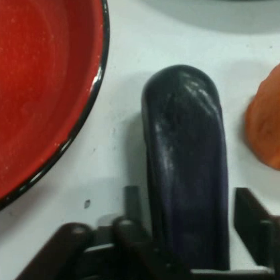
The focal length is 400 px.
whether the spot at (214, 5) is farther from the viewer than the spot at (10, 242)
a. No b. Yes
b.

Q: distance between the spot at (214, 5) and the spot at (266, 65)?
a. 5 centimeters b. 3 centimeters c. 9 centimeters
a.

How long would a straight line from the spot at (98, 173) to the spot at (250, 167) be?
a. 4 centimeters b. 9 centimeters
b.

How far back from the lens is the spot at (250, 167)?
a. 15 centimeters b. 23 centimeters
b.

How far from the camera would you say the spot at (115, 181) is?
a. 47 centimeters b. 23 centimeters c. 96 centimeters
b.

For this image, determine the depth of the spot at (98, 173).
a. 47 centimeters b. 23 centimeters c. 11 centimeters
b.

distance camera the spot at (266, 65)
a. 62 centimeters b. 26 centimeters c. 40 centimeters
b.

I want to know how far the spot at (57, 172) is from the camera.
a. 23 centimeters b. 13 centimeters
a.

